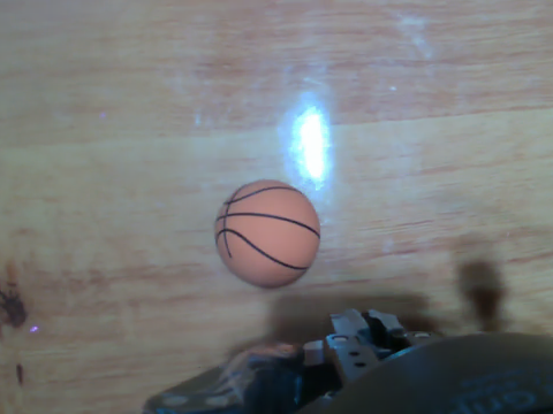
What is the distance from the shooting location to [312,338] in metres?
0.33

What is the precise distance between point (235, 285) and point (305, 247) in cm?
6.9

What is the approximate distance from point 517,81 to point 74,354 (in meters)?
0.33

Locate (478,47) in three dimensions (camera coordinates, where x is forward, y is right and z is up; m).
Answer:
(0.328, 0.126, 0.099)

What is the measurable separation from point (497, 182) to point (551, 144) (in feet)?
0.13

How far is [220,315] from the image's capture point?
0.33 m

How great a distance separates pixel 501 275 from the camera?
0.32m

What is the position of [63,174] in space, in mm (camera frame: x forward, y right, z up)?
(336, -137, 21)

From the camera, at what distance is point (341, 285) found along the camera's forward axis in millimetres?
328

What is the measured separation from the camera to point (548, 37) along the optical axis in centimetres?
32.7

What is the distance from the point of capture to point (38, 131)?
33.7 cm

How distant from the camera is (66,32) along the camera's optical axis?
0.34 meters

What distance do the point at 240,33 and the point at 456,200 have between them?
0.566 ft

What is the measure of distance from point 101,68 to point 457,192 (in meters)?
0.24

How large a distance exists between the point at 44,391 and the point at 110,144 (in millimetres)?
164

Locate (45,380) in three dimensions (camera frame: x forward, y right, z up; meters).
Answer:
(0.334, -0.148, -0.111)

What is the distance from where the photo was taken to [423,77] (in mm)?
329

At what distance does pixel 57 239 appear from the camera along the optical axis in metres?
0.34
